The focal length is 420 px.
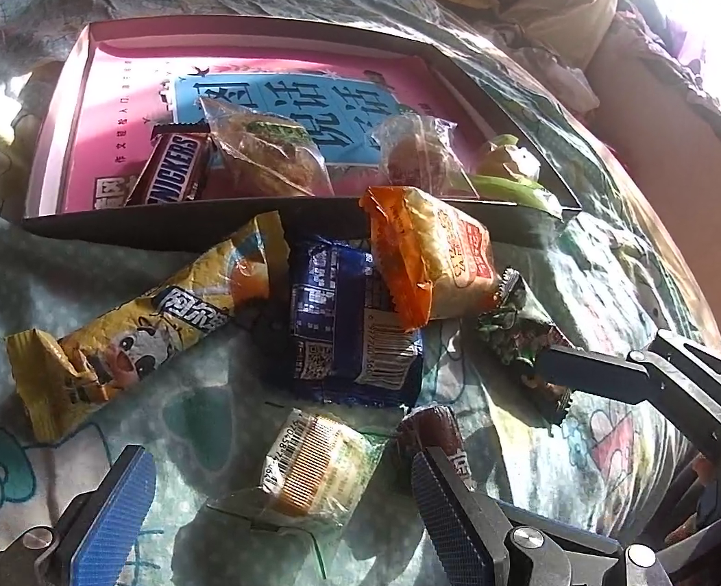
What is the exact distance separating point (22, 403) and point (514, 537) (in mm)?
149

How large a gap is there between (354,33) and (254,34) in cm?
8.8

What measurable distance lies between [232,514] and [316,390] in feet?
0.18

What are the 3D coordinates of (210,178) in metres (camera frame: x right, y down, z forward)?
(-0.066, -0.053, 0.179)

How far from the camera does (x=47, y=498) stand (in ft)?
0.31

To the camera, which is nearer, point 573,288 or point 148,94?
point 148,94

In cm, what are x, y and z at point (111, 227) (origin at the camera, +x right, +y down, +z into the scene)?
(-8.9, -2.6, 13.3)

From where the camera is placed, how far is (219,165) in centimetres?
18.8

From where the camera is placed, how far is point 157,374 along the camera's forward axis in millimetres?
134

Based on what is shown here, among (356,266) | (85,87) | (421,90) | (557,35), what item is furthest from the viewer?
(557,35)

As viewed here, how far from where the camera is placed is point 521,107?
1.243 feet

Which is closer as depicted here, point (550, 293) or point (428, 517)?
point (428, 517)

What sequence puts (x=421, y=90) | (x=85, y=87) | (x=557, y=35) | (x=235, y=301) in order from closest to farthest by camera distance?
1. (x=235, y=301)
2. (x=85, y=87)
3. (x=421, y=90)
4. (x=557, y=35)

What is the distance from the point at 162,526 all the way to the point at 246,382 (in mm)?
60

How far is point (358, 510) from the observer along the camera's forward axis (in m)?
0.14

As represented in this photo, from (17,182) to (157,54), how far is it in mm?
169

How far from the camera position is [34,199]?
128mm

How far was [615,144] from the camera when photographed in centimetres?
142.0

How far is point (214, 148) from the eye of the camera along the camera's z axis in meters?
0.19

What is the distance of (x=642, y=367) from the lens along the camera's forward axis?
0.494ft

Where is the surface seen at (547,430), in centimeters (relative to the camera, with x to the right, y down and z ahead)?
(9.7, 6.6, 19.2)

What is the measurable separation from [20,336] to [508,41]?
176.1 centimetres

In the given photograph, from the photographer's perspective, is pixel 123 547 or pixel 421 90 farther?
pixel 421 90
